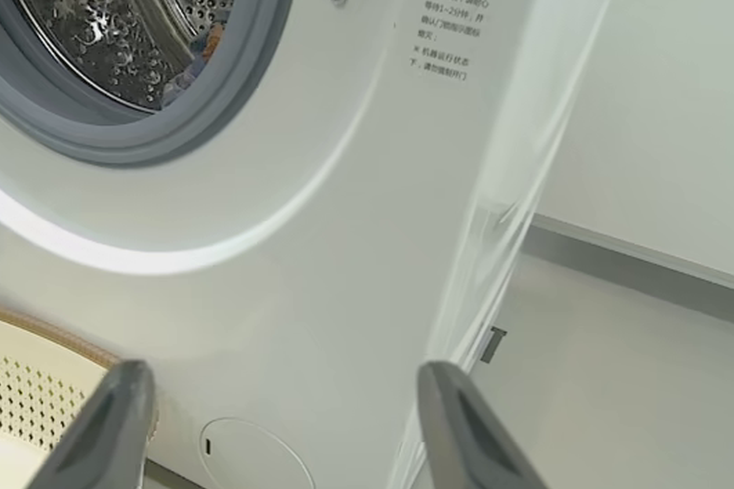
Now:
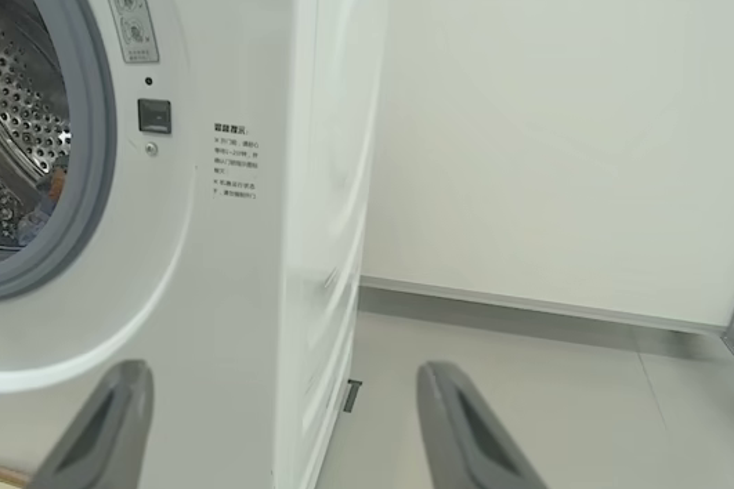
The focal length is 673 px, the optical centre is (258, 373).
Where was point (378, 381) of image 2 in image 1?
[527, 336]
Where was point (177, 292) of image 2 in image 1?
[336, 187]
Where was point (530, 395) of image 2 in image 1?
[703, 387]
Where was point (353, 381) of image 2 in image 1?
[497, 330]
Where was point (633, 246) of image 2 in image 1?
out of view
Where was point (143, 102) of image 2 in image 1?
out of view
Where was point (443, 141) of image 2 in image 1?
[672, 66]
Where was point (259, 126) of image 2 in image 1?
out of view
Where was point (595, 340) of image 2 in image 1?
out of view
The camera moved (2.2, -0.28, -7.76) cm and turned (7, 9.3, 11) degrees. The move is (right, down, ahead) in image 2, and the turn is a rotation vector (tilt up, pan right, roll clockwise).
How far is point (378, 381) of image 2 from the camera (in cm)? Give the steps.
Same point in image 1: (527, 336)
Lens distortion: small
Without the rotation = (527, 336) rotated by (-7, -9.3, -11) degrees = (403, 380)
Disparity in x = 403 - 378 = 25 px
Pixels from centre = 403 - 258 = 145 px
Depth = (focal length · move right - pixels from centre · move ahead) / disparity = (673 · 2.2 - 145 · (-7.76)) / 25 = (1480.6 - (-1125.2)) / 25 = 2605.8 / 25 = 104.2 cm
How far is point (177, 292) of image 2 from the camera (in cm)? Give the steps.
Same point in image 1: (336, 187)
Lens distortion: small
Without the rotation = (336, 187) rotated by (-7, -9.3, -11) degrees = (198, 272)
Disparity in x = 198 - 177 = 21 px
Pixels from centre = 198 - 258 = -60 px
Depth = (focal length · move right - pixels from centre · move ahead) / disparity = (673 · 2.2 - (-60) · (-7.76)) / 21 = (1480.6 - 465.6) / 21 = 1015 / 21 = 48.3 cm
